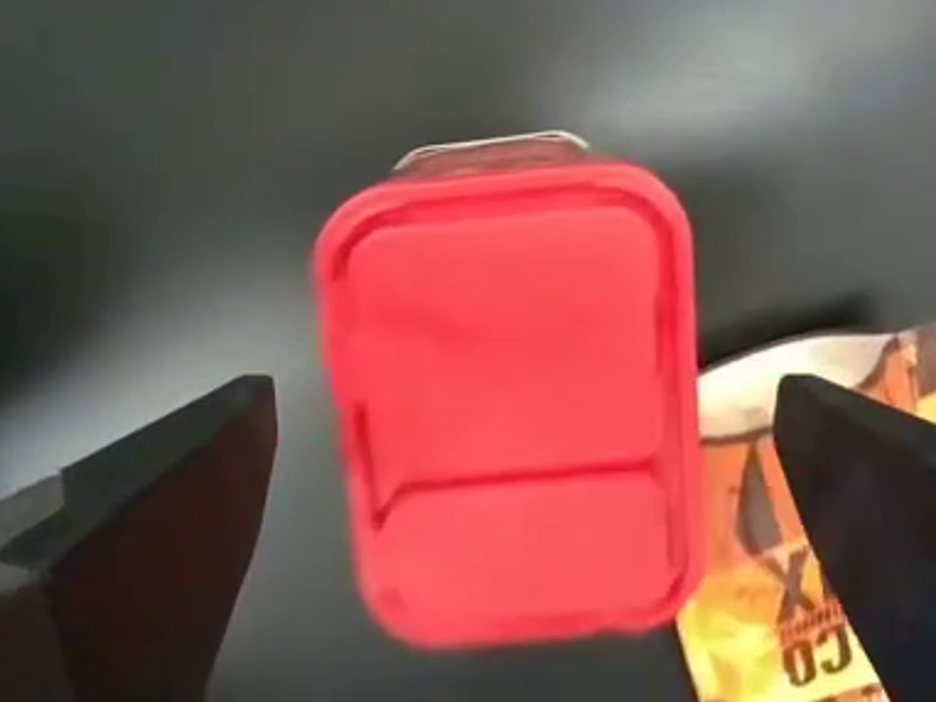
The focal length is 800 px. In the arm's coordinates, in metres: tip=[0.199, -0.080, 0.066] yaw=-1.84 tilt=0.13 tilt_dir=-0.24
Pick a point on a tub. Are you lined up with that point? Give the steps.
Tub: at (504, 396)
Going straight down, the gripper lands at: (530, 406)
Gap right in the picture ≈ -0.003 m
Gap up in the picture ≈ 0.004 m
Picture right, in the arm's axes = (cos(yaw), sin(yaw)) = (cos(-1.84), sin(-1.84)) = (-0.266, -0.964)
Picture up, in the arm's axes = (-sin(yaw), cos(yaw)) = (0.964, -0.266)
Move = gap right × picture right + gap up × picture up = -0.003 × (-0.266, -0.964) + 0.004 × (0.964, -0.266) = (0.005, 0.002) m
Goal = tip + move = (0.199, -0.080) + (0.005, 0.002) = (0.204, -0.078) m
Length of the move = √(0.005² + 0.002²) = 0.005 m
Lined up (within 0.02 m)? 0.005 < 0.02, so yes
